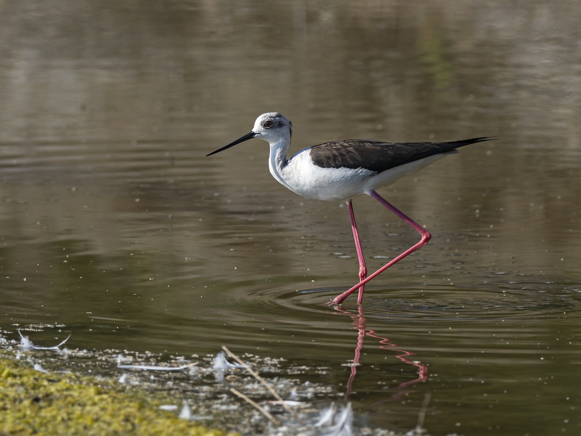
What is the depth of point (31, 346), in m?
12.21
